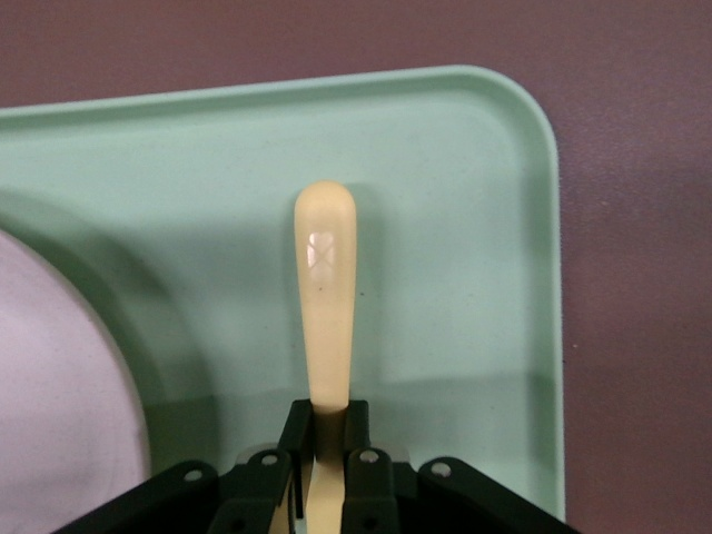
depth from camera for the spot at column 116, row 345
16.3 cm.
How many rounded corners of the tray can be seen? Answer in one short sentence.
One rounded corner of the tray can be seen.
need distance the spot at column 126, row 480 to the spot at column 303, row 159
14.2 cm.
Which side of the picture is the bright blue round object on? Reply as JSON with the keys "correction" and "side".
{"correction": "The round object is pale pink, not bright blue.", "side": "left"}
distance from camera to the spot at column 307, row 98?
15.4 cm.
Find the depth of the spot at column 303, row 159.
15.7 cm.
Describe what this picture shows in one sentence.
A black gripper holds a smooth cream-coloured handle over a light-green tray with a pale pink round object on it, all on a brownish-purple surface.
